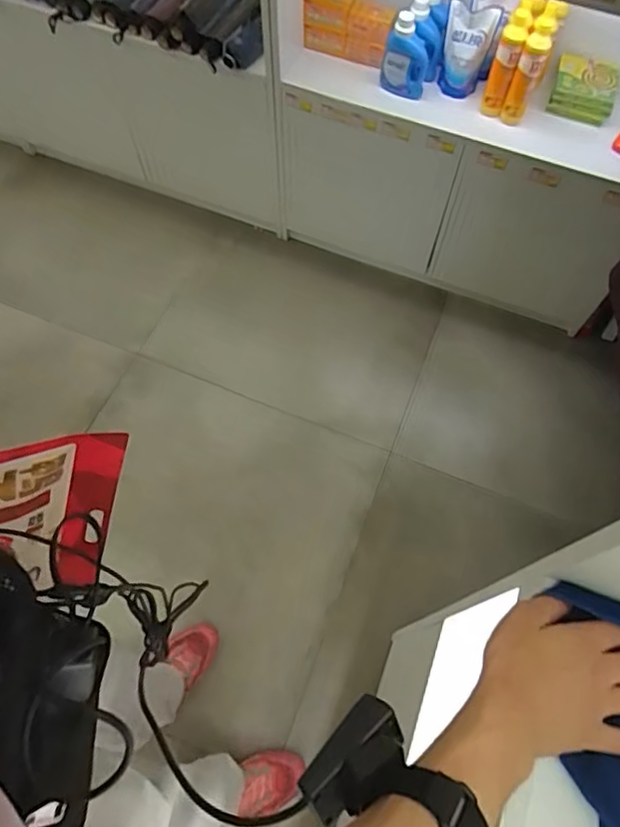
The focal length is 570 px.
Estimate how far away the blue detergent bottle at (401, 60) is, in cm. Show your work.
Endpoints: (412, 11), (393, 95)
Actual size: about 19.7 cm
Size in pixels = sqrt((412 - 393)^2 + (95 - 11)^2) = 86 px
Depth = focal length * actual size / size in pixels = 570 * 19.7 / 86 = 130.6 cm
